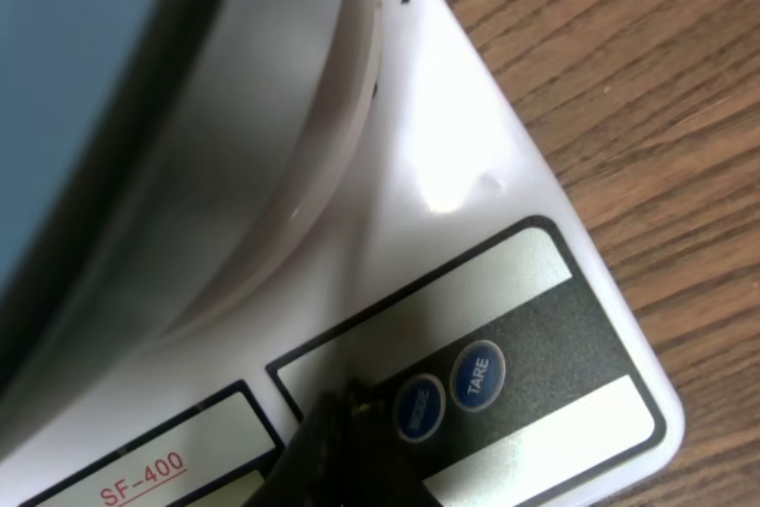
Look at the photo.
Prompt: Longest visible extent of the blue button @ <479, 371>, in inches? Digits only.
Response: 0.6

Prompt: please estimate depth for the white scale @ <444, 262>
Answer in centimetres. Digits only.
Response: 9.5

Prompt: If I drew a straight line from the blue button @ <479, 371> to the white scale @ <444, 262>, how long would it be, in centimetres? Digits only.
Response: 2.4

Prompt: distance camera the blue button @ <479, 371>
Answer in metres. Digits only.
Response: 0.096

